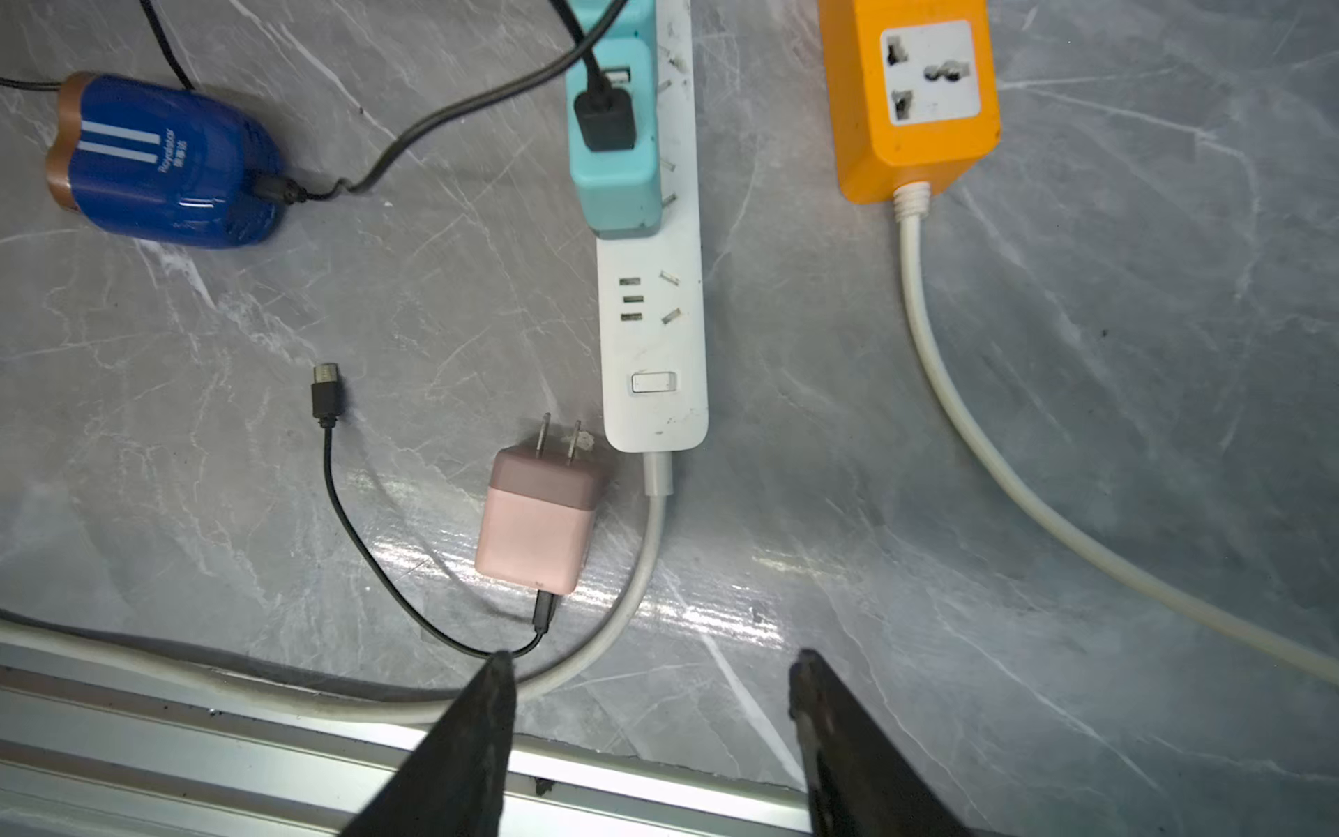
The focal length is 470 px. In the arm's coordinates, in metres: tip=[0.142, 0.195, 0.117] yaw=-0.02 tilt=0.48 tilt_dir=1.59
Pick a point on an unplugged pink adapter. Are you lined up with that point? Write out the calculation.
Unplugged pink adapter: pixel (539, 522)
Where the gripper would land: (662, 546)
Offset right in the image ≈ -0.047 m
Offset up in the image ≈ 0.011 m
Image right, in the arm's axes = (cos(yaw), sin(yaw)) = (cos(-0.02), sin(-0.02)) = (1.000, -0.020)
Image up, in the arm's axes = (-sin(yaw), cos(yaw)) = (0.020, 1.000)
Move = offset right × image right + offset up × image up = -0.047 × (1.000, -0.020) + 0.011 × (0.020, 1.000) = (-0.047, 0.012) m
New position = tip + move = (0.142, 0.195) + (-0.047, 0.012) = (0.095, 0.207) m
Length of the move = √((-0.047)² + 0.012²) = 0.049 m
Lined up (within 0.02 m)? 0.049 ≥ 0.02, so no
